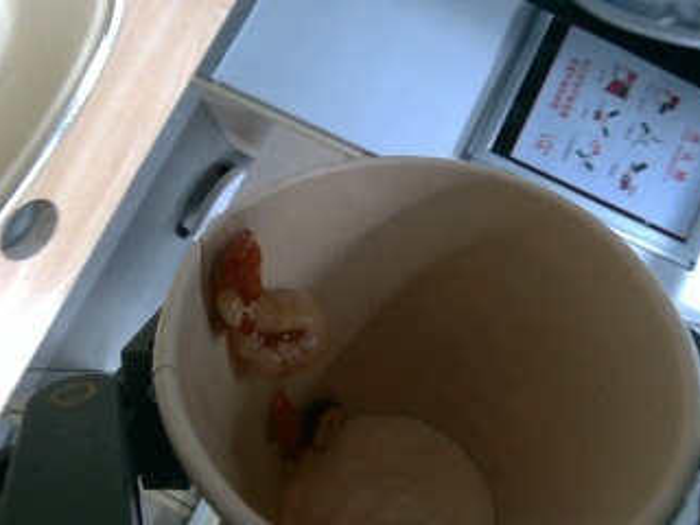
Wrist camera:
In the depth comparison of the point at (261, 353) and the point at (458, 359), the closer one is the point at (261, 353).
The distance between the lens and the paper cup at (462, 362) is 13 cm.
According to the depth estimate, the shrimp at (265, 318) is 9 cm from the camera.
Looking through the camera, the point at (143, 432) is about 7 cm away.
